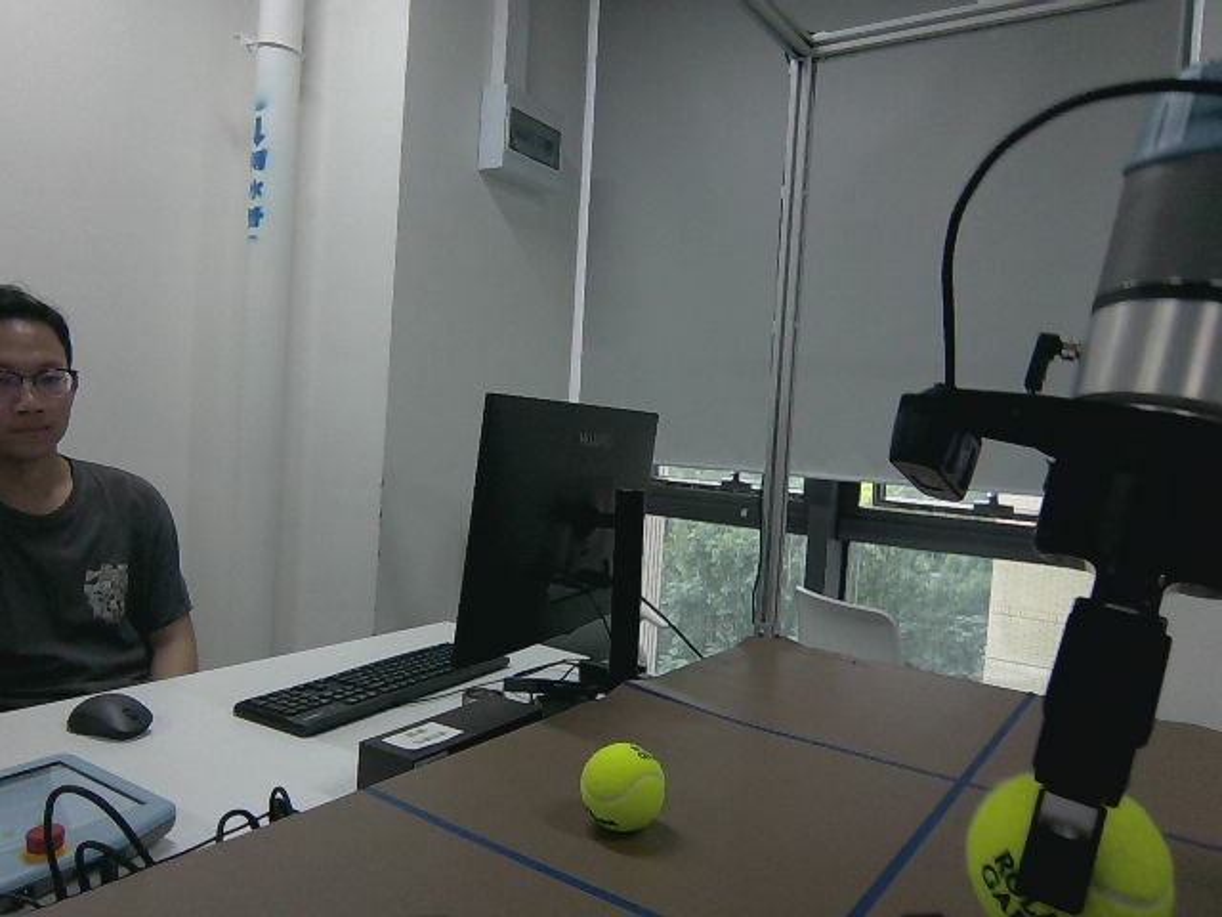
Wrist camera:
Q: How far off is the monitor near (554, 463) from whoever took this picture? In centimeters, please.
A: ~115.5 centimeters
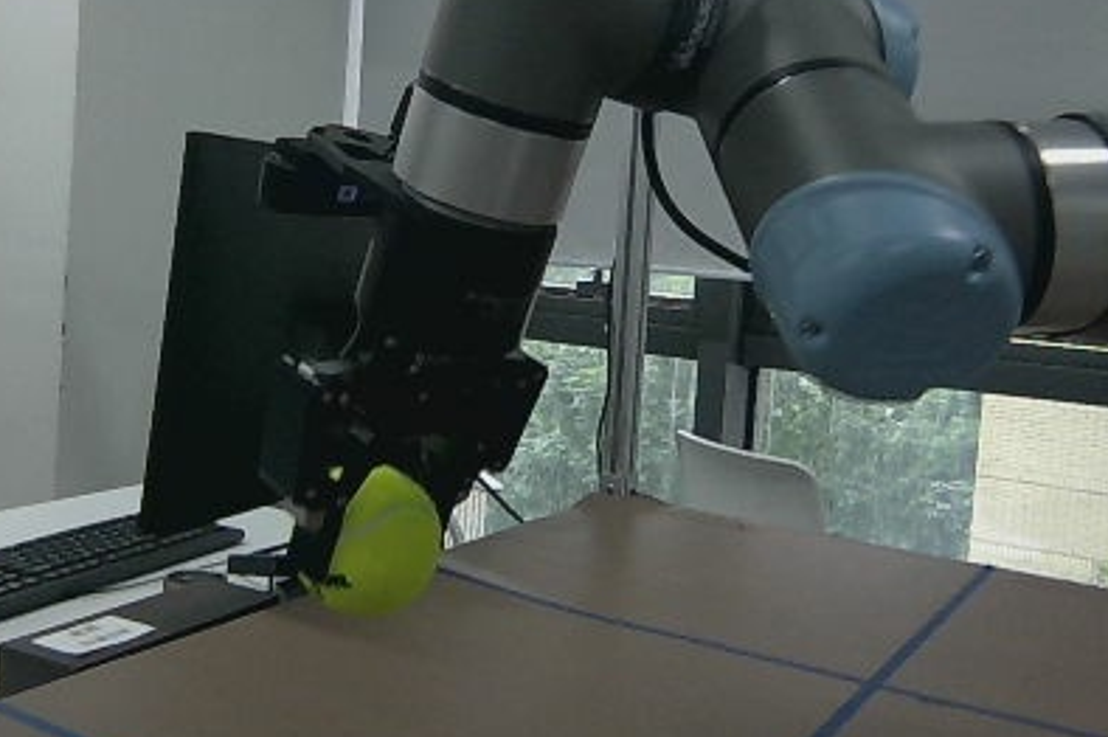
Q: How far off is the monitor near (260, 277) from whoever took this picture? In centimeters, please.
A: ~110.1 centimeters
